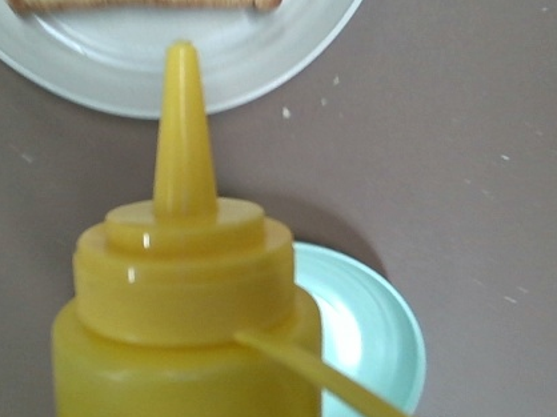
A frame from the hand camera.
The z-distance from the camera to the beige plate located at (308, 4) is 23.7 centimetres.
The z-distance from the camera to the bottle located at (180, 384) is 7.9 centimetres.
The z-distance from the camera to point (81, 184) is 26.9 centimetres.
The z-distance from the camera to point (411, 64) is 26.7 centimetres.
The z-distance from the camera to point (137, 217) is 9.4 centimetres.
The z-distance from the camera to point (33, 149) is 25.8 centimetres.
